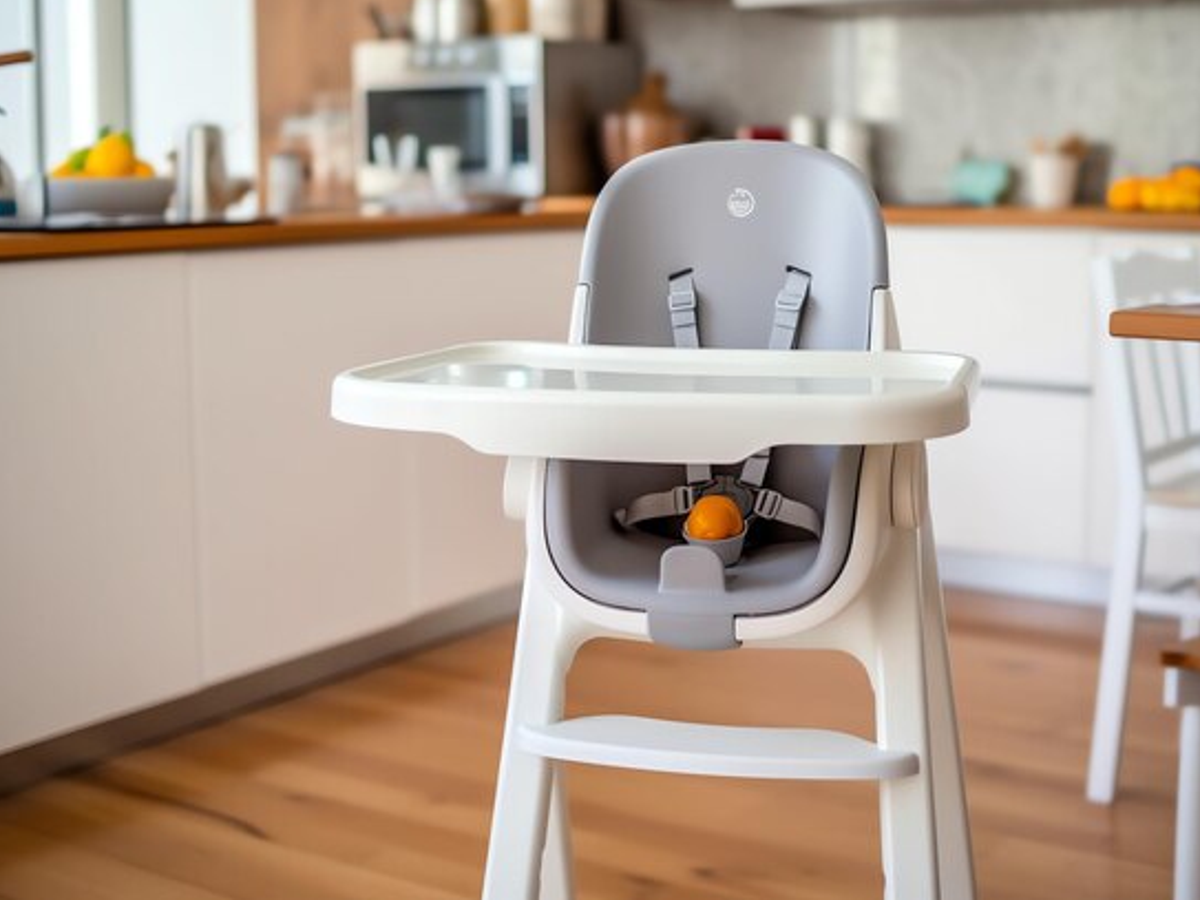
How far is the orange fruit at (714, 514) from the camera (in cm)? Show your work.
Edges: (685, 520), (744, 519)
Actual span ≈ 6.0 cm
Span in the image = √((744 − 685)² + (520 − 519)²) = 59 px
Focal length ≈ 1780 px
Depth = focal length × actual span / span in the image = 1780 × 6.0 / 59 = 181.0 cm
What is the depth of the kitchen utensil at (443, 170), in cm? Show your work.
Edges: (443, 144), (444, 196)
Actual span ≈ 13.1 cm
Span in the image = √((444 − 443)² + (196 − 144)²) = 52 px
Depth = focal length × actual span / span in the image = 1780 × 13.1 / 52 = 448.4 cm
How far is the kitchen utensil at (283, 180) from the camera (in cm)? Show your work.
Edges: (286, 151), (284, 217)
Actual span ≈ 13.8 cm
Span in the image = √((286 − 284)² + (217 − 151)²) = 66 px
Depth = focal length × actual span / span in the image = 1780 × 13.8 / 66 = 372.2 cm
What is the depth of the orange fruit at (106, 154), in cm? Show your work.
Edges: (85, 160), (136, 160)
Actual span ≈ 8.8 cm
Span in the image = 136 − 85 = 51 px
Depth = focal length × actual span / span in the image = 1780 × 8.8 / 51 = 307.1 cm
